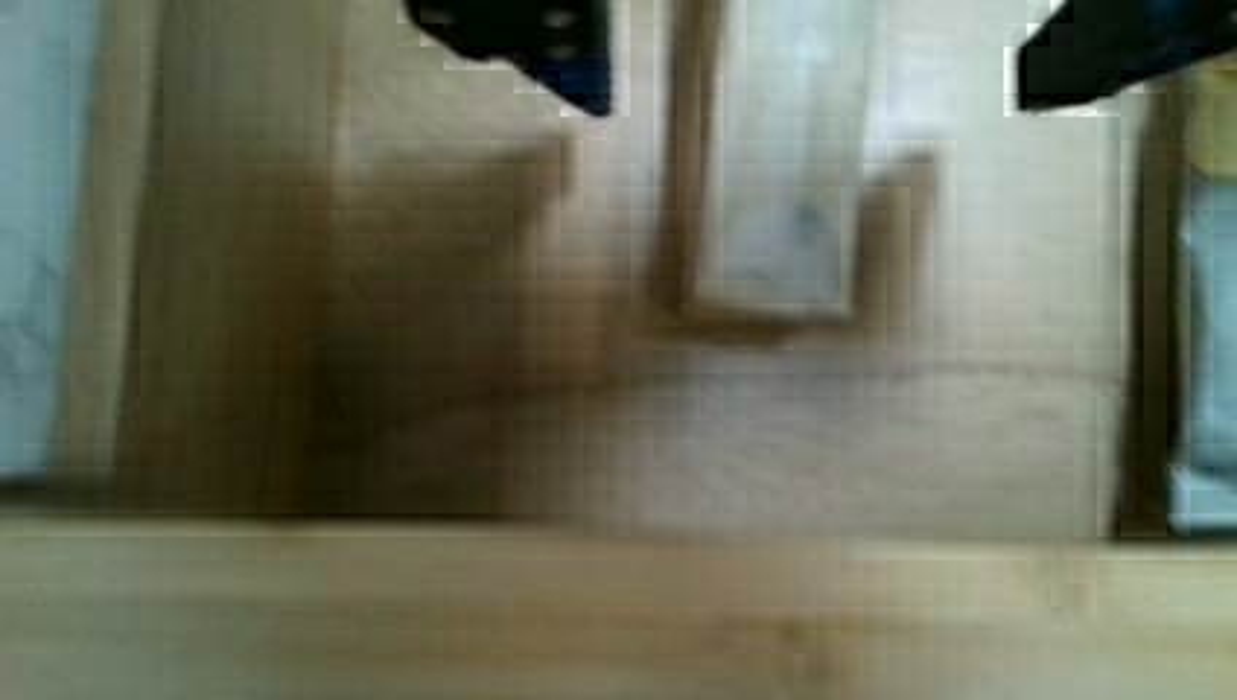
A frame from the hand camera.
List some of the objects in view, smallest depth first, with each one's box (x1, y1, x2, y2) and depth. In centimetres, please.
1. white rectangular block: [689, 0, 875, 321]; 17.5 cm
2. white rectangular block: [0, 0, 99, 478]; 22.5 cm

